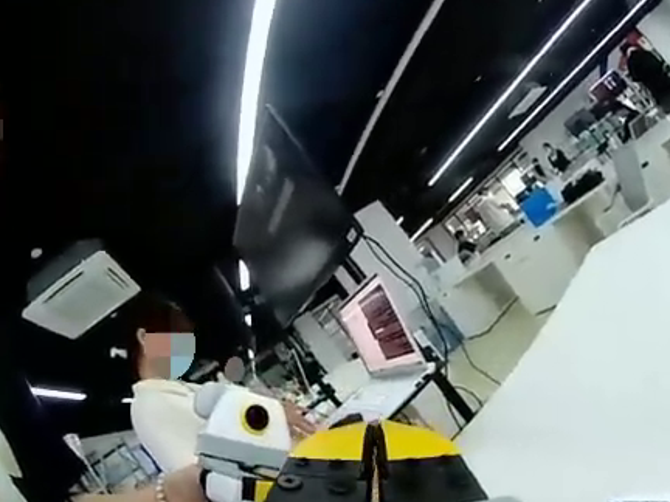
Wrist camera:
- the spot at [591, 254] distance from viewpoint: 85 cm
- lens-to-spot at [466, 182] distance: 498 cm
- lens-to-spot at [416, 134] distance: 416 cm
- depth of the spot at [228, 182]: 280 cm
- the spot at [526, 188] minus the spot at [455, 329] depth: 92 cm
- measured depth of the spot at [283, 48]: 202 cm
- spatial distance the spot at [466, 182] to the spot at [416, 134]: 140 cm
